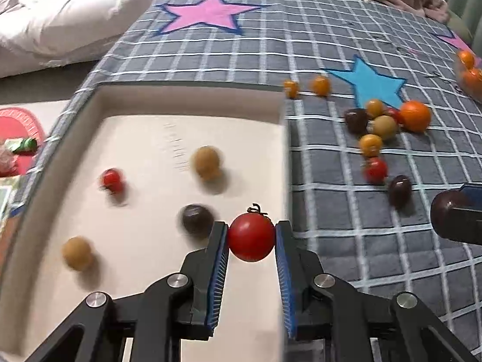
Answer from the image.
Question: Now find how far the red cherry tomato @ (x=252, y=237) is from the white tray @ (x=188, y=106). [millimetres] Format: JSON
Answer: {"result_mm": 196}

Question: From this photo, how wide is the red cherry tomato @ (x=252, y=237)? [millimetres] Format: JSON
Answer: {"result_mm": 22}

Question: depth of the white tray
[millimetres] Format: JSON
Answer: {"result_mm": 273}

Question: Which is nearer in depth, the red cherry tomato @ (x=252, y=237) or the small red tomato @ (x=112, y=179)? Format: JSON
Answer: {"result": "red cherry tomato"}

